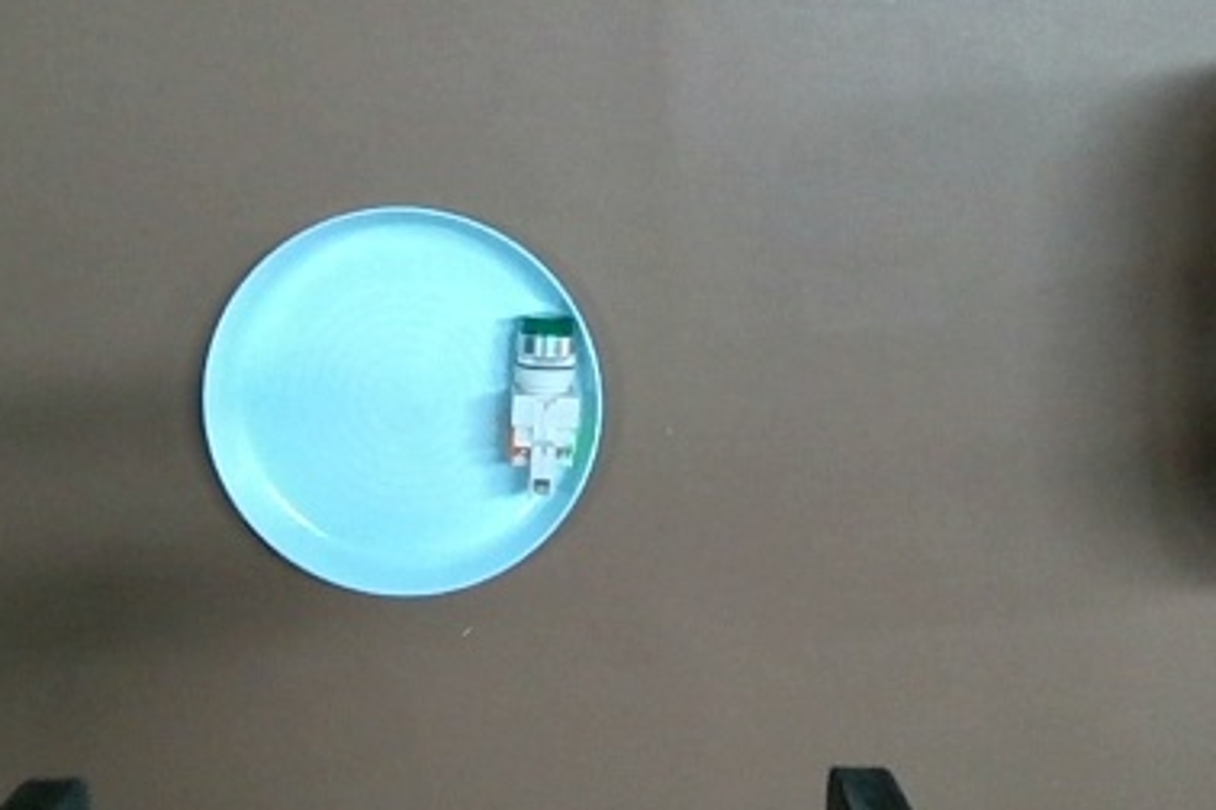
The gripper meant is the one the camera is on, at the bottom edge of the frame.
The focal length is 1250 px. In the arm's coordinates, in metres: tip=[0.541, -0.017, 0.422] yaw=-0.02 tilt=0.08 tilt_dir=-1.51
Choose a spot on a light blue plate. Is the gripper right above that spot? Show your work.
Light blue plate: pixel (358, 364)
Spot straight below the gripper: (516, 312)
Error right in the image ≈ -0.076 m
Error up in the image ≈ -0.024 m
Image right, in the arm's axes = (cos(yaw), sin(yaw)) = (cos(-0.02), sin(-0.02)) = (1.000, -0.020)
Image up, in the arm's axes = (-sin(yaw), cos(yaw)) = (0.020, 1.000)
Move = error right * image right + error up * image up = -0.076 * (1.000, -0.020) + (-0.024) * (0.020, 1.000) = (-0.076, -0.022) m
New position = tip + move = (0.541, -0.017) + (-0.076, -0.022) = (0.465, -0.039) m
Distance to move = sqrt((-0.076)^2 + (-0.022)^2) = 0.079 m
Lined up (within 0.02 m)? 0.079 >= 0.02, so no
